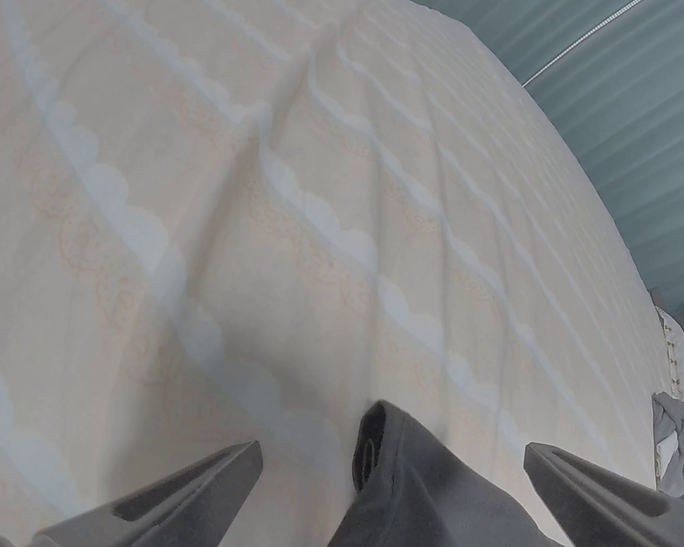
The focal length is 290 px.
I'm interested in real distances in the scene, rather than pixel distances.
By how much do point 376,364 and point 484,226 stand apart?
15.6 centimetres

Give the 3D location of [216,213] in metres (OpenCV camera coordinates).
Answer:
(-0.050, -0.025, 0.113)

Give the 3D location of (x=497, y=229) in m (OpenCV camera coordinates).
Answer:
(0.130, -0.040, 0.222)

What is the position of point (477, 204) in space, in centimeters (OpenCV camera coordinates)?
(11.0, -6.0, 22.1)

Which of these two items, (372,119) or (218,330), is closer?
(218,330)

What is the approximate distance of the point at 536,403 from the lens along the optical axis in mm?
161

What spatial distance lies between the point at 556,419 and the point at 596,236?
518mm

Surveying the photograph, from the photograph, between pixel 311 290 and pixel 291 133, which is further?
pixel 291 133

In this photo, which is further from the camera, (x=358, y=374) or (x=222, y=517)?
(x=358, y=374)

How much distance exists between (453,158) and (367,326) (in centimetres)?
18.8

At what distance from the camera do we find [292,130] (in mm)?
156

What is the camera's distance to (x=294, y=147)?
15.2cm

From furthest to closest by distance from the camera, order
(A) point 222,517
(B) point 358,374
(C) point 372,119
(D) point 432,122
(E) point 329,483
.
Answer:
1. (D) point 432,122
2. (C) point 372,119
3. (B) point 358,374
4. (E) point 329,483
5. (A) point 222,517

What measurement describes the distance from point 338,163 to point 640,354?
70.8 cm

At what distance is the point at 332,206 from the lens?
0.477 feet

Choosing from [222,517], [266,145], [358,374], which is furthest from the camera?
[266,145]

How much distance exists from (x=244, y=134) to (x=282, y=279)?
73 mm

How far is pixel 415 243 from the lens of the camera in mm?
163

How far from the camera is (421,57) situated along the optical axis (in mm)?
335

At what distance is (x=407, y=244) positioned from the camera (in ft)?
0.52

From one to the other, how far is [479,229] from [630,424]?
397 mm

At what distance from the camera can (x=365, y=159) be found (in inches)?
6.78

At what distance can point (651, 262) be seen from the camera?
0.99 m
